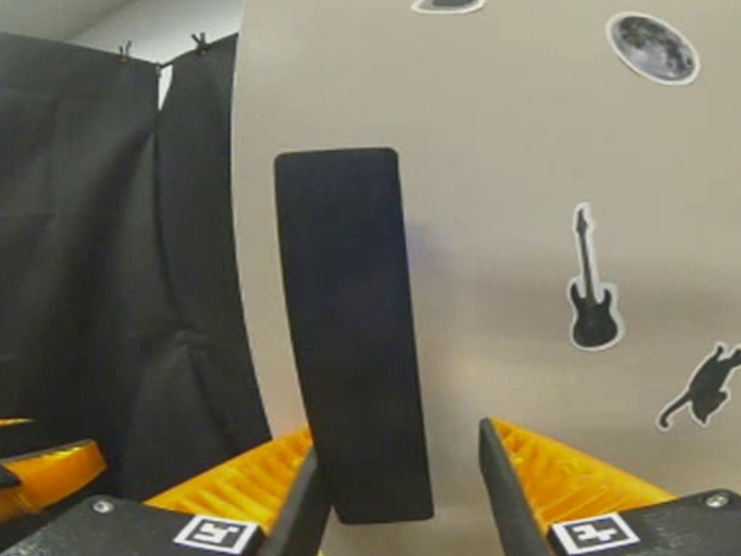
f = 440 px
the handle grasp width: 1.4 inches
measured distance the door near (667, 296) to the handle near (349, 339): 4.7 inches
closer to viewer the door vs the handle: The handle
